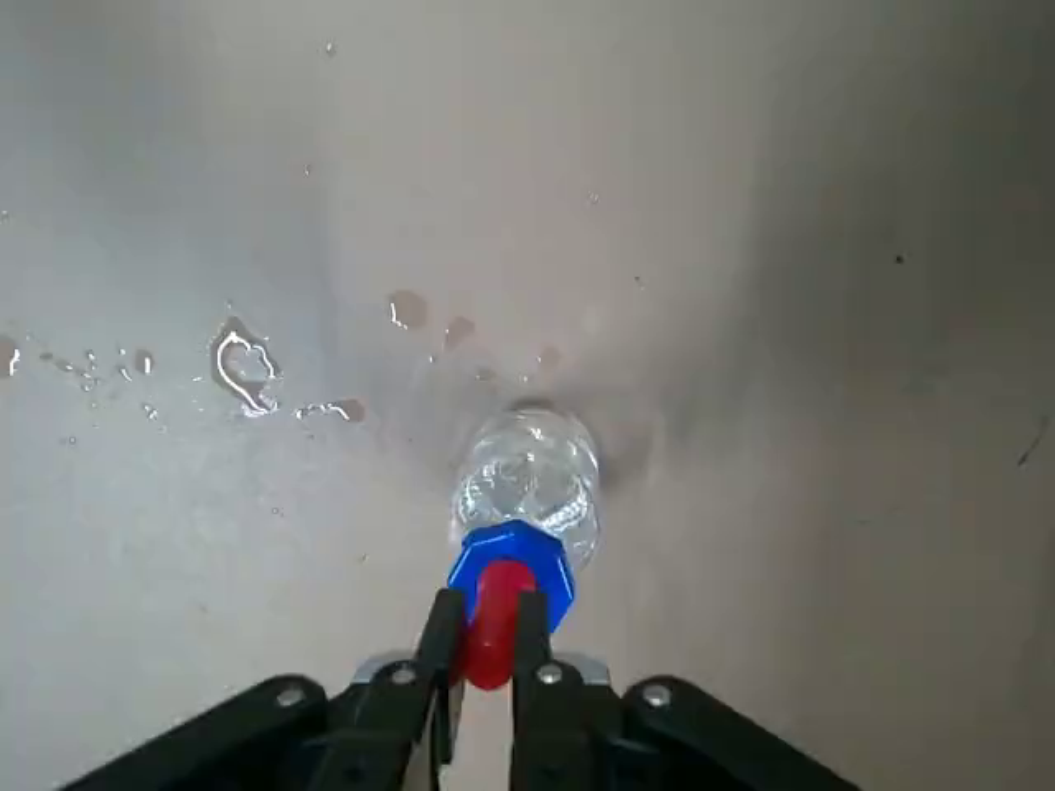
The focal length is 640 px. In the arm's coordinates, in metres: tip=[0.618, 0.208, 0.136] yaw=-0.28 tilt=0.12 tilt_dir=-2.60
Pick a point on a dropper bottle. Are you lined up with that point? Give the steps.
Dropper bottle: at (525, 475)
Going straight down, the gripper lands at: (494, 621)
Offset right in the picture ~ 0.002 m
Offset up in the picture ~ 0.015 m
Picture right, in the arm's axes = (cos(yaw), sin(yaw)) = (cos(-0.28), sin(-0.28)) = (0.961, -0.276)
Picture up, in the arm's axes = (-sin(yaw), cos(yaw)) = (0.276, 0.961)
Move = offset right * picture right + offset up * picture up = 0.002 * (0.961, -0.276) + 0.015 * (0.276, 0.961) = (0.006, 0.014) m
New position = tip + move = (0.618, 0.208) + (0.006, 0.014) = (0.624, 0.222) m
Length of the move = sqrt(0.006**2 + 0.014**2) = 0.015 m
Lined up (within 0.02 m)? 0.015 < 0.02, so yes
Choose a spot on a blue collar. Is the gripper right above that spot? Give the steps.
Blue collar: at (546, 557)
Going straight down, the gripper lands at: (494, 621)
Offset right in the picture ~ 0.011 m
Offset up in the picture ~ 0.007 m
Picture right, in the arm's axes = (cos(yaw), sin(yaw)) = (cos(-0.28), sin(-0.28)) = (0.961, -0.276)
Picture up, in the arm's axes = (-sin(yaw), cos(yaw)) = (0.276, 0.961)
Move = offset right * picture right + offset up * picture up = 0.011 * (0.961, -0.276) + 0.007 * (0.276, 0.961) = (0.013, 0.004) m
New position = tip + move = (0.618, 0.208) + (0.013, 0.004) = (0.631, 0.212) m
Length of the move = sqrt(0.013**2 + 0.004**2) = 0.014 m
Lined up (within 0.02 m)? 0.014 < 0.02, so yes
